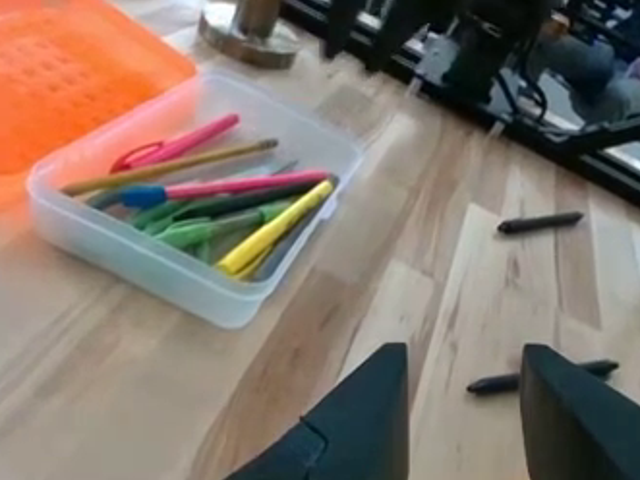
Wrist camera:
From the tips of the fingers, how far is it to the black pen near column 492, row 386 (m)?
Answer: 0.278 m
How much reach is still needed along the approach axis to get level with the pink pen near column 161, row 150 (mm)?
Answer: 305 mm
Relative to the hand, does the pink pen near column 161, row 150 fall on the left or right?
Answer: left
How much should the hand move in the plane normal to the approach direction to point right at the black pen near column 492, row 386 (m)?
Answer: right 0.035 m, then down 0.141 m
